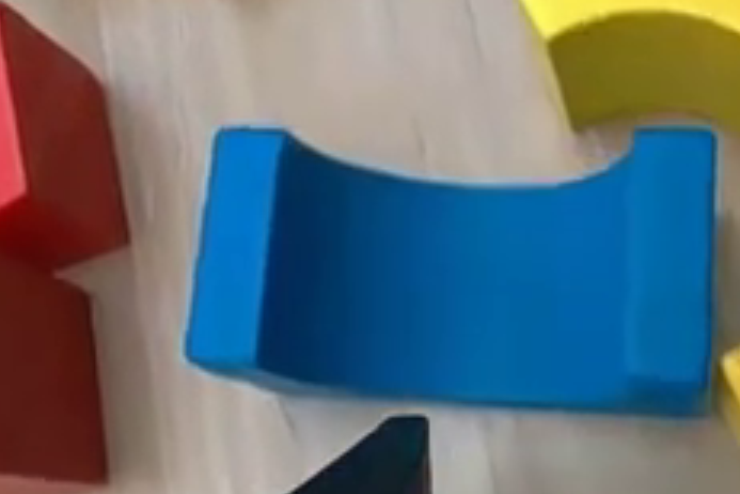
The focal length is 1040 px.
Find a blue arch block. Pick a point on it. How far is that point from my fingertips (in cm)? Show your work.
Where the fingertips would meet: at (611, 483), depth ~ 11.0 cm
Blue arch block: at (389, 287), depth ~ 13.4 cm
Ahead = object depth - fingertip depth = 13.4 - 11.0 = 2.4 cm
Right of the fingertips ~ -2.6 cm
Down from the fingertips ~ -2.1 cm
Distance = sqrt(ahead**2 + right**2 + down**2) = sqrt(2.4**2 + (-2.6)**2 + (-2.1)**2) = 4.1 cm
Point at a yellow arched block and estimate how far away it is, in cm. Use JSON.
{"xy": [680, 24], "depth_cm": 12.3}
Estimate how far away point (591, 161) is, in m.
0.15
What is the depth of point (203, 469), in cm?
14.6
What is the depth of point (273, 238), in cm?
12.3
